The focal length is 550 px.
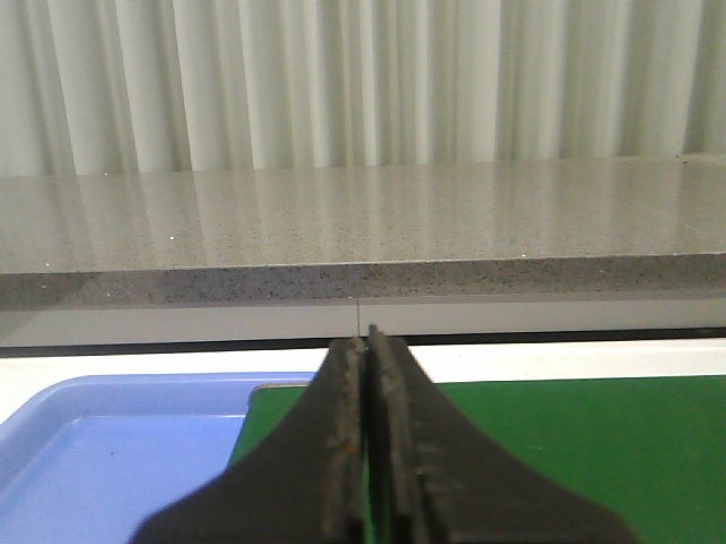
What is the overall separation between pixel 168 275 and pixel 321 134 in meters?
0.57

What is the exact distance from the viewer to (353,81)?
3.499ft

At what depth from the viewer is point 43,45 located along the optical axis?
106.2cm

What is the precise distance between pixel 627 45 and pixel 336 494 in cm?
111.9

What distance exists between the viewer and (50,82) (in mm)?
1085

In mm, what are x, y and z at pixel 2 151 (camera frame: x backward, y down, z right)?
(-1109, -189, -714)

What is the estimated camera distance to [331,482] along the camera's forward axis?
0.222 ft

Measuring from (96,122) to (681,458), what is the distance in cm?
112.0

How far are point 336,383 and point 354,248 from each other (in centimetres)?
50.8

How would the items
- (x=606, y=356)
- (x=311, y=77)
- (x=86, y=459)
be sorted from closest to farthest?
(x=86, y=459)
(x=606, y=356)
(x=311, y=77)

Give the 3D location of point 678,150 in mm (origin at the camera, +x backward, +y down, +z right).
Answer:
(-1032, -178, 579)

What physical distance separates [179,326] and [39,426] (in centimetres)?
17.3

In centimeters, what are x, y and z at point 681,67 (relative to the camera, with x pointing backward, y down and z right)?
(-99.1, -31.7, 56.0)

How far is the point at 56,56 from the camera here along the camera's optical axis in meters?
1.06

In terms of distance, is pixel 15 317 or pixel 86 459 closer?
pixel 86 459

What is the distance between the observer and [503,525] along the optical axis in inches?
2.30

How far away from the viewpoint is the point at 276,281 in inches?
22.48

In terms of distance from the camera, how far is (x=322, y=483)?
0.220 ft

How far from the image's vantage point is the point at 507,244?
0.60 metres

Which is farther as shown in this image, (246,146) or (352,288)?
(246,146)

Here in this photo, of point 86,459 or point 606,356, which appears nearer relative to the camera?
point 86,459

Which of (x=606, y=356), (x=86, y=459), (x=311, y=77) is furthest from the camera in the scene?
(x=311, y=77)

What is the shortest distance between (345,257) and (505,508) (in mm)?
519
